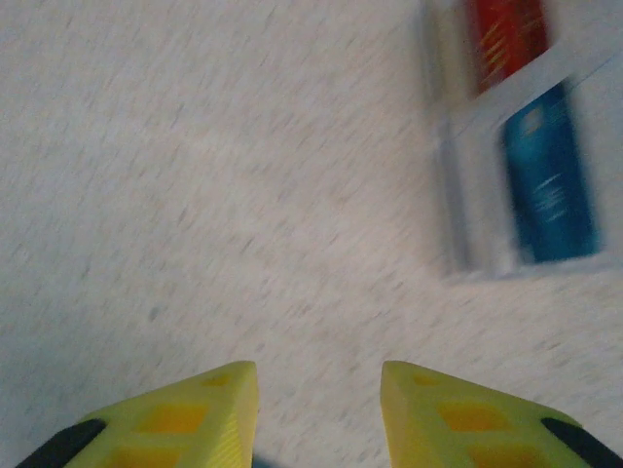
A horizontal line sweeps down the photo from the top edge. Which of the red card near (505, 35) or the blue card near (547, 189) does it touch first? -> The red card
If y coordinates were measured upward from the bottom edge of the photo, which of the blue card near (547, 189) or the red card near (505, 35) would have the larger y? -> The red card
